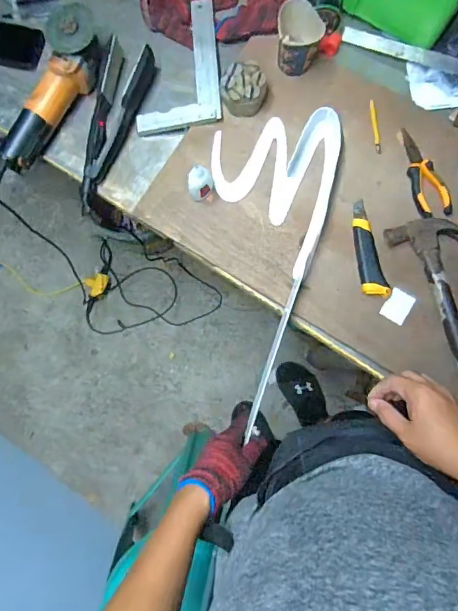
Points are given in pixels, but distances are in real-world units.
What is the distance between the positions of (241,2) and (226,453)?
788 mm

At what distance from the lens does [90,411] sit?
1363 millimetres

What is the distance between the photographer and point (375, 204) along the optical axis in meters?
0.713

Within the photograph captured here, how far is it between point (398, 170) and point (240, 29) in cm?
38.3

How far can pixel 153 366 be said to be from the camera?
1.449m

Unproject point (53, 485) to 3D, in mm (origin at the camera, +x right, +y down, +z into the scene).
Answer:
(-578, 592, 1421)

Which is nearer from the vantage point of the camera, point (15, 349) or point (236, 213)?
point (236, 213)

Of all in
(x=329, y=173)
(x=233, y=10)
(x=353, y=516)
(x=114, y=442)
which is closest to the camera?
(x=353, y=516)

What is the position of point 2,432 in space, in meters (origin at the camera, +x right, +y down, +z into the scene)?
(-0.744, 0.416, 1.409)

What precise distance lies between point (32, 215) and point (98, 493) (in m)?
0.951

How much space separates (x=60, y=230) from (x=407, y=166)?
116.5 centimetres

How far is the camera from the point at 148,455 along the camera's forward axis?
53.14 inches

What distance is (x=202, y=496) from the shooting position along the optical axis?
0.526 metres

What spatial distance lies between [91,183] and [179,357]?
0.817 m

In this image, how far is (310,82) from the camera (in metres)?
0.748

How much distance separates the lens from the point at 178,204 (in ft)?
2.369

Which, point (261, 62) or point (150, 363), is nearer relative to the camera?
point (261, 62)

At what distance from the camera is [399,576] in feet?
0.992

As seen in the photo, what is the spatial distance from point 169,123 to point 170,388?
91.3 cm

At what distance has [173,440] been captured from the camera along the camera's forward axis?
1.375 meters

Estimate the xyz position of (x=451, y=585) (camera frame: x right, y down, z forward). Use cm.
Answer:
(14.6, 18.4, 29.0)

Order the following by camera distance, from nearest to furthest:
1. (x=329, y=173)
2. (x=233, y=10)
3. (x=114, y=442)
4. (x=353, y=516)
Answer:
(x=353, y=516), (x=329, y=173), (x=233, y=10), (x=114, y=442)

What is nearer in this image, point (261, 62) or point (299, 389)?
point (261, 62)
